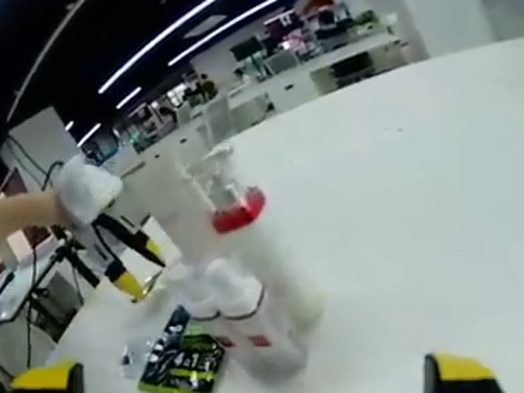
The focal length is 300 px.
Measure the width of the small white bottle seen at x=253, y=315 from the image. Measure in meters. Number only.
0.034

